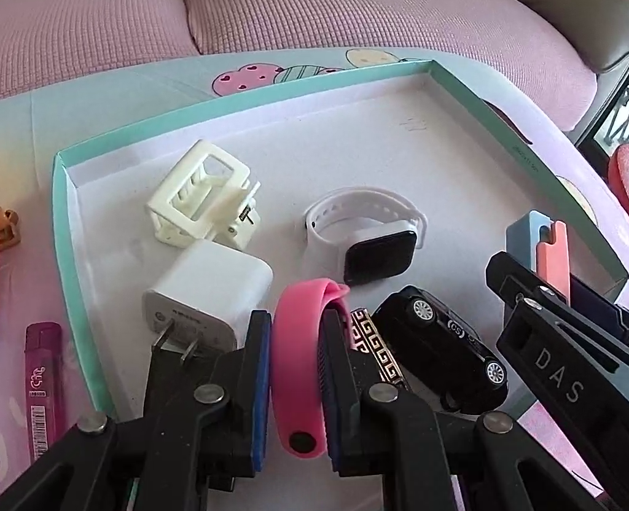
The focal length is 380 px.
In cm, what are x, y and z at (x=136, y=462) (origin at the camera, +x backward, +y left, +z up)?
(-6.5, 3.7, -4.5)

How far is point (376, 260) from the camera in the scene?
17.8 centimetres

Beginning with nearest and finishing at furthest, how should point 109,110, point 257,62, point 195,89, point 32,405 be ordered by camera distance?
point 32,405 → point 109,110 → point 195,89 → point 257,62

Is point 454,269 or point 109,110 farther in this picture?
point 109,110

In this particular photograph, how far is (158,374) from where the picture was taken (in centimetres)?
13.0

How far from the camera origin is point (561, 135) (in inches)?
12.56

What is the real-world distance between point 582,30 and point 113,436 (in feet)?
3.097

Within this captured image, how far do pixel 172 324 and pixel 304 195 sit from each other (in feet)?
0.369

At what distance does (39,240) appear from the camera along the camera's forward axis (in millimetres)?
177

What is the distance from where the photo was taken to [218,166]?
0.193 metres

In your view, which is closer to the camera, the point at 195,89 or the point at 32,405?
the point at 32,405

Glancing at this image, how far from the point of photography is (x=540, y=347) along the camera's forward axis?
0.311 feet

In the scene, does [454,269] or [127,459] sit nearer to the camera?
[127,459]

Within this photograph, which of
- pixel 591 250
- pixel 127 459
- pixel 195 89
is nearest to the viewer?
pixel 127 459

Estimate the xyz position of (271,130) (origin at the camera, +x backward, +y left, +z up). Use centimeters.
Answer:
(-24.2, 2.8, 8.3)

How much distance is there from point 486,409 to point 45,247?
0.799 feet

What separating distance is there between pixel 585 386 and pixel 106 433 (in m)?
0.114

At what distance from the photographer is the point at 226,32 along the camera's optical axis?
1.198 feet

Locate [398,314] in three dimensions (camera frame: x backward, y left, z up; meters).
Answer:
(-0.156, -0.035, -0.025)

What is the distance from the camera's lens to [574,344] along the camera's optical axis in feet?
0.279

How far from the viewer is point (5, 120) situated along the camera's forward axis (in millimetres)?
216

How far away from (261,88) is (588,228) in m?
0.242
